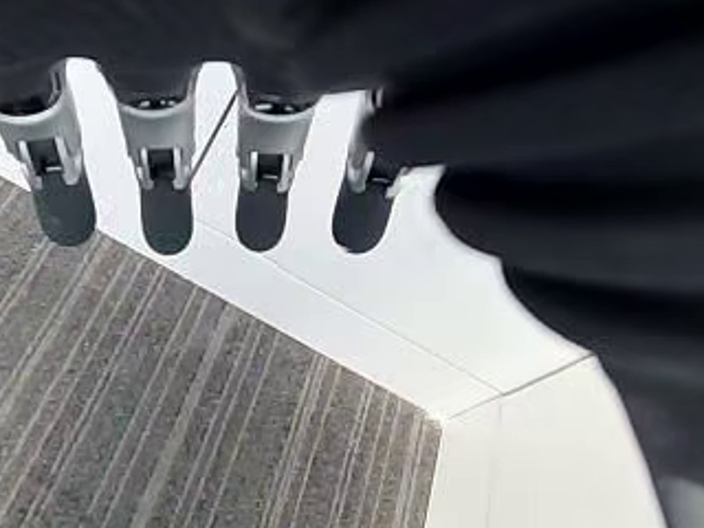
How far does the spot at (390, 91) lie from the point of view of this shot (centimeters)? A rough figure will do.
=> 7 cm.
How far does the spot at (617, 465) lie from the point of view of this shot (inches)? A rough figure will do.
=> 21 in.
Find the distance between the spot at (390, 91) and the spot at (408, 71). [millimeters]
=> 5 mm.
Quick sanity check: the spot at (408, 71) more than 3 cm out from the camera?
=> Yes.
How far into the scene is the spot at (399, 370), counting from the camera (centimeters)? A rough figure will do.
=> 73 cm.
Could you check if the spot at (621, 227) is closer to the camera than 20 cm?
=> Yes.
